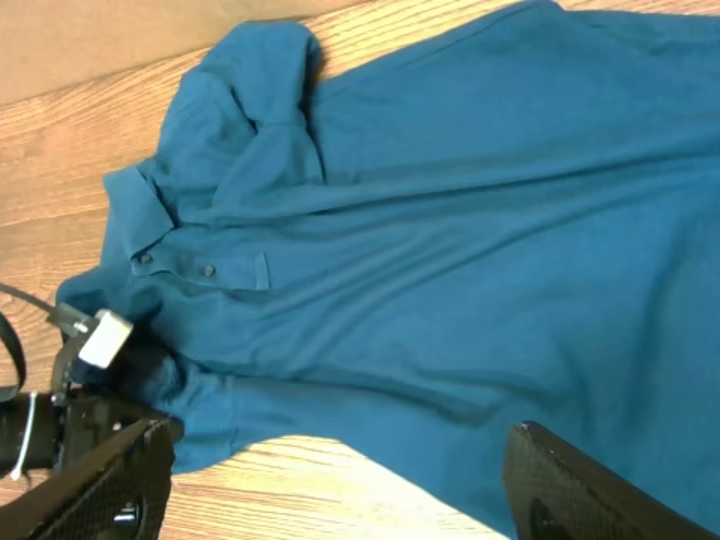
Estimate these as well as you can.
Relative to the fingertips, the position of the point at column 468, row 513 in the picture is lower.
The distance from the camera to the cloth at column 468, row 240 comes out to 391 mm.
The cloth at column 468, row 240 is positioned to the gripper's right.
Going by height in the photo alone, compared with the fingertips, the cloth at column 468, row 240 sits higher.
